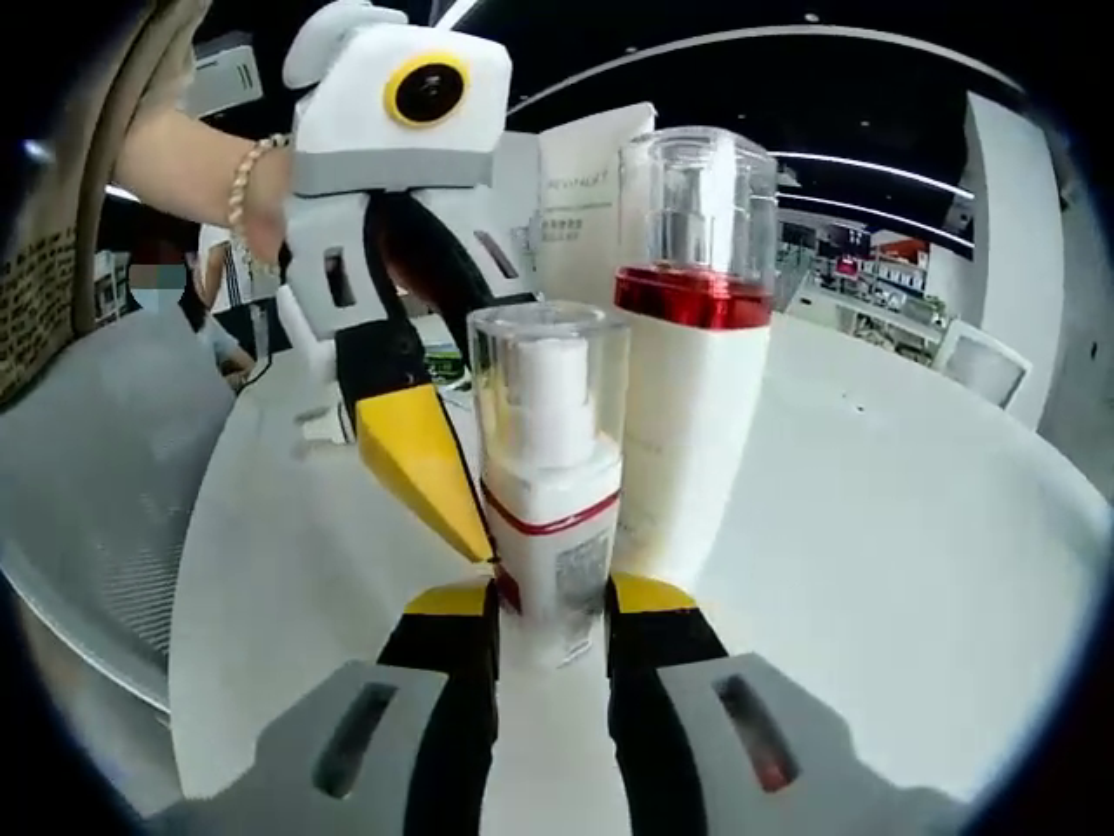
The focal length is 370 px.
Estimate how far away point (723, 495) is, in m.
0.10
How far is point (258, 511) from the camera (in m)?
0.18
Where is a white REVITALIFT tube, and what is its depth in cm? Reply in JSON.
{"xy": [547, 357], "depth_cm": 6.3}
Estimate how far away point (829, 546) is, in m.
0.15
